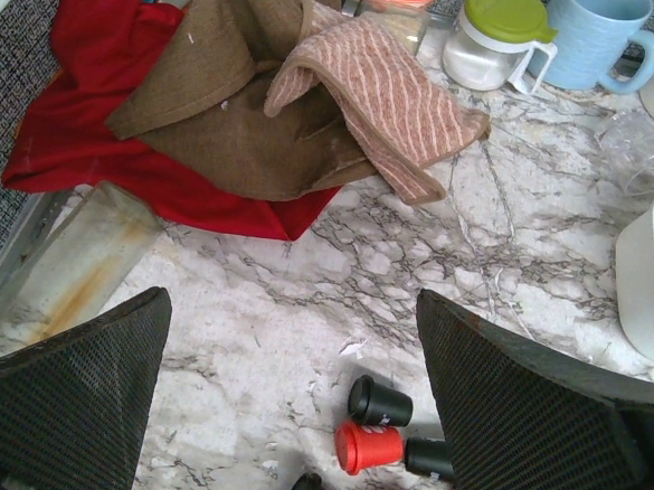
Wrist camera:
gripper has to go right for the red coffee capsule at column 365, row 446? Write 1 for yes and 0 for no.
1
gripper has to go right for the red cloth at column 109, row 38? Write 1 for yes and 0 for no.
0
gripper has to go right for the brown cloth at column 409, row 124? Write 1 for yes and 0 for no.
1
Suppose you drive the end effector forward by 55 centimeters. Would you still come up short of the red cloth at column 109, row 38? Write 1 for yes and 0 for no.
0
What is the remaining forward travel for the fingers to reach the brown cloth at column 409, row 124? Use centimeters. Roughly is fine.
The remaining forward travel before the fingers are even with the brown cloth at column 409, row 124 is 27 centimeters.
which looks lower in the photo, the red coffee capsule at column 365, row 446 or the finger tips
In the photo, the red coffee capsule at column 365, row 446 appears lower than the finger tips.
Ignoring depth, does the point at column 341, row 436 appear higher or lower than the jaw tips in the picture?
The point at column 341, row 436 is lower in the picture.
